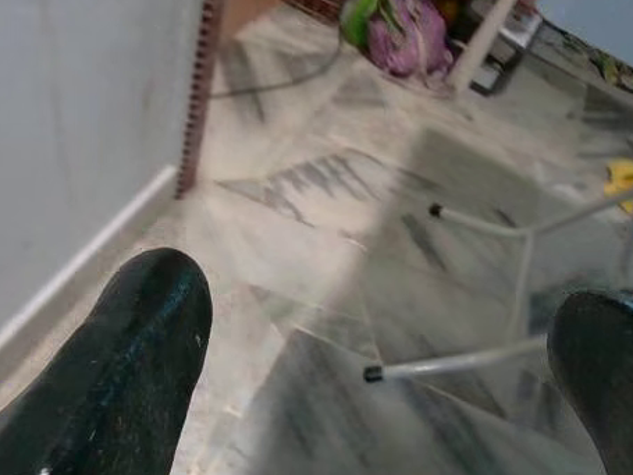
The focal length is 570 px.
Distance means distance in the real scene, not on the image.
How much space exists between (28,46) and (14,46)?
1.8 centimetres

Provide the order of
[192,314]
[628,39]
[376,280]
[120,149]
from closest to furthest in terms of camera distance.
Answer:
1. [192,314]
2. [628,39]
3. [120,149]
4. [376,280]

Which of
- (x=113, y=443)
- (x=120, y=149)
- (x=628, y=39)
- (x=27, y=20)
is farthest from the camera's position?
(x=120, y=149)

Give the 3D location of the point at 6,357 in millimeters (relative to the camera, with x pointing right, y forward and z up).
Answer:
(-410, 754, -159)

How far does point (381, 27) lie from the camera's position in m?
1.54

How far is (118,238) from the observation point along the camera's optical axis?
920 mm

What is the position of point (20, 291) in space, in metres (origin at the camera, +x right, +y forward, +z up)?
(-0.382, 0.740, -0.071)

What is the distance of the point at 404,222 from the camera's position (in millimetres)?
1223

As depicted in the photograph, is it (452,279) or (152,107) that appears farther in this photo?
(452,279)

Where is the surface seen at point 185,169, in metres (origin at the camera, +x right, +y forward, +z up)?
(-0.233, 1.028, 0.122)

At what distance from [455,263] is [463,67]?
0.70 metres

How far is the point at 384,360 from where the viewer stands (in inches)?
38.64

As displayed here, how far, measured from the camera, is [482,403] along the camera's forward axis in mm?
983

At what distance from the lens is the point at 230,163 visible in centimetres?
117.6

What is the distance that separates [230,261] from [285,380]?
245 mm

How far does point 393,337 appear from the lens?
101.7cm

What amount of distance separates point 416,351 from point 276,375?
27.1 centimetres

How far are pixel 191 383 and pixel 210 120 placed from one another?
119.8 centimetres

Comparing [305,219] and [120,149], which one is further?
[305,219]

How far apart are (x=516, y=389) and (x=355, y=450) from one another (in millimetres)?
358

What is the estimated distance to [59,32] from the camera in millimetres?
576

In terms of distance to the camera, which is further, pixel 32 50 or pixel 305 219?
pixel 305 219

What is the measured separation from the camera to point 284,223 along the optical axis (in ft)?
3.65
